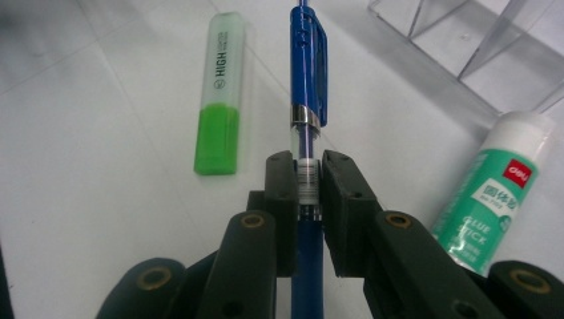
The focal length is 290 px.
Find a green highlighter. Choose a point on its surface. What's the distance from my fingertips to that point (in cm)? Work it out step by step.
Where the fingertips would meet: pixel (304, 175), depth ≈ 11.2 cm
Green highlighter: pixel (218, 124), depth ≈ 17.0 cm
Ahead = object depth − fingertip depth = 17.0 − 11.2 = 5.8 cm
Right of the fingertips ≈ -4.5 cm
Down from the fingertips ≈ -2.7 cm
Distance = √(ahead² + right² + down²) = √(5.8² + (-4.5)² + (-2.7)²) = 7.8 cm
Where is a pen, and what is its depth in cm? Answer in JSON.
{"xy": [307, 39], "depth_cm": 9.9}
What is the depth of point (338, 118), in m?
0.177
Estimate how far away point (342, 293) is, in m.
0.142
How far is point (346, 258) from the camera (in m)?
0.071
